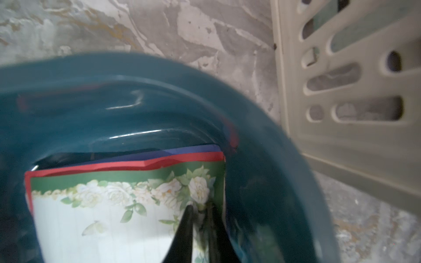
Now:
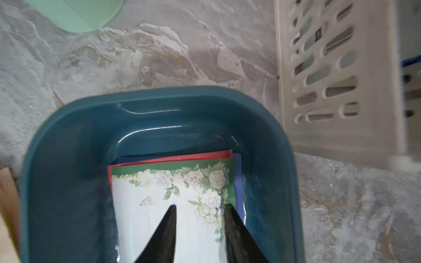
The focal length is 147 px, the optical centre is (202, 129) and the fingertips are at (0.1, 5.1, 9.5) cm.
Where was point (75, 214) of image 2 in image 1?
out of view
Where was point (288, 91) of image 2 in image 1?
[292, 67]
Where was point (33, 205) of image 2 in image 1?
out of view
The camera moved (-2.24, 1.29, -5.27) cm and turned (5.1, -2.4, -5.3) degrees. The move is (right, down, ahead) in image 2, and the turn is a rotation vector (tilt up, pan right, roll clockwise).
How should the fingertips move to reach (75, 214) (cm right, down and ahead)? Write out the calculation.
Match in image 1: out of view, so can't triangulate
Depth by eye ~ 11.8 cm
Right of the camera ~ -10.2 cm
Down from the camera ~ 6.3 cm
From the fingertips = (right, down, depth) - fingertips = (-10.2, 6.3, 11.8) - (0.1, 5.1, 9.5) = (-10.3, 1.2, 2.3) cm
Between the fingers? no
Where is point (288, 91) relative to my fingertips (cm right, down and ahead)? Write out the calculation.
Match in image 1: (292, 67)
Lens distortion: small
Corrected for the turn = (292, 67) rotated by (-5.1, 2.4, 5.3) degrees = (303, 89)
Shift in x = 303 - 288 = 15 px
Pixels from centre = 303 - 202 = 101 px
Depth = (focal length * move right - pixels from centre * move ahead) / shift = (147 * (-2.24) - 101 * (-5.27)) / 15 = (-329.28 - (-532.27)) / 15 = 202.99 / 15 = 13.5 cm
Right of the camera ~ 7.9 cm
Down from the camera ~ -3.3 cm
From the fingertips = (right, down, depth) - fingertips = (7.9, -3.3, 13.5) - (0.1, 5.1, 9.5) = (7.8, -8.4, 4.0) cm
Between the fingers? no
